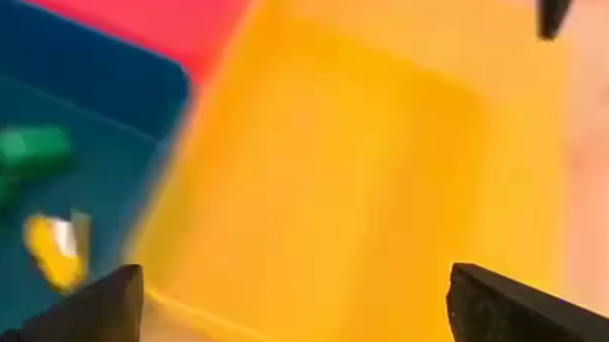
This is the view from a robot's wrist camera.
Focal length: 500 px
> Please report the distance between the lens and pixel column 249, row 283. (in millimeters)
266mm
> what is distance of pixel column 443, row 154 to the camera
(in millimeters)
344mm
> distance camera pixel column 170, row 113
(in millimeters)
265mm
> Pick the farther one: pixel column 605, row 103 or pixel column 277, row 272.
pixel column 605, row 103
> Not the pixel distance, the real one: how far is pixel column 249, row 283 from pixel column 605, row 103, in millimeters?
318mm
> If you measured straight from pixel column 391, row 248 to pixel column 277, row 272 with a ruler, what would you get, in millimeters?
73mm
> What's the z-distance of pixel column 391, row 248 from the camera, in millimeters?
300mm
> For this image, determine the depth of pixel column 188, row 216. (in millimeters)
274mm
